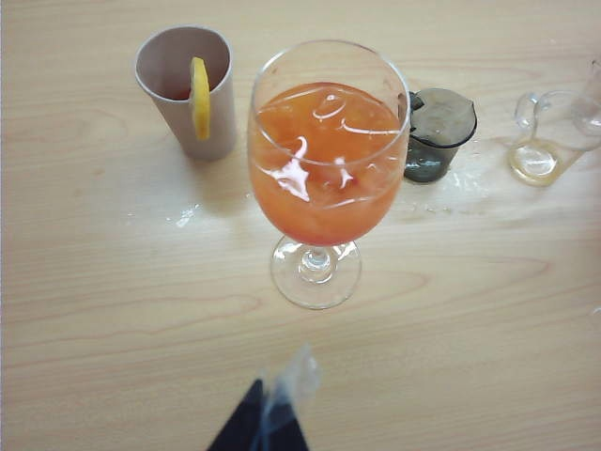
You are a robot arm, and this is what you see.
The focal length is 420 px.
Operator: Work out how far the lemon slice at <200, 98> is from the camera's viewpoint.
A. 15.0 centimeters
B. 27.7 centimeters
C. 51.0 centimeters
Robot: B
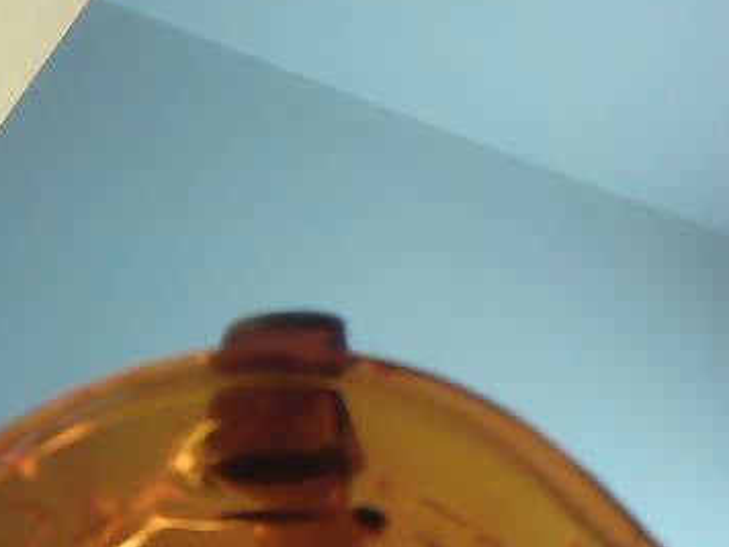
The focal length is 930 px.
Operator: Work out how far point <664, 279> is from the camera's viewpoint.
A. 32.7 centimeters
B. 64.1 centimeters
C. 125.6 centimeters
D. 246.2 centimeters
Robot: D
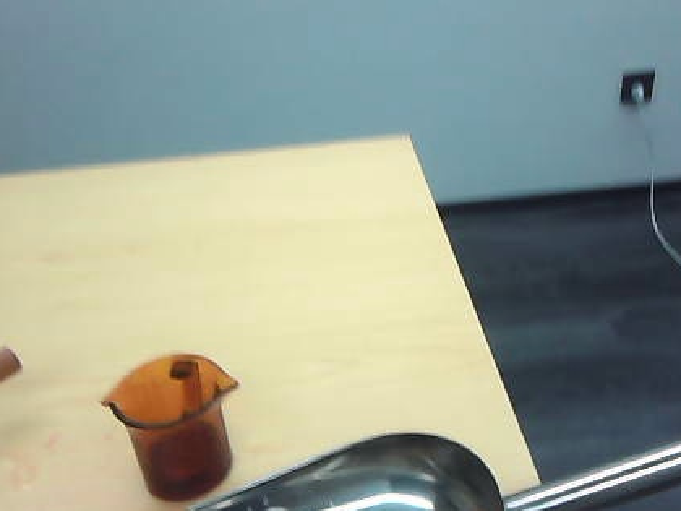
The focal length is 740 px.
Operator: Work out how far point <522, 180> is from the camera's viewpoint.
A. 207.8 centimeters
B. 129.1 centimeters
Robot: A
